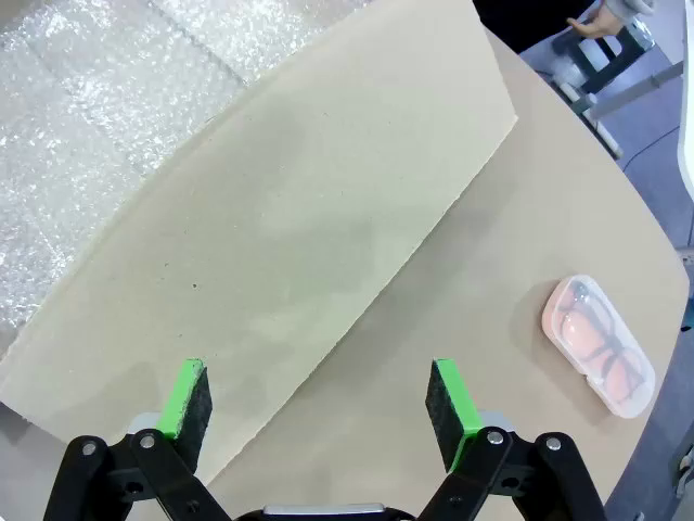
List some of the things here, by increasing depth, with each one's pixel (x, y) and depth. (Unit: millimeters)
- beige cardboard sheet: [255, 249], 169 mm
- clear bubble wrap: [95, 96], 211 mm
- eyeglasses: [587, 326], 290 mm

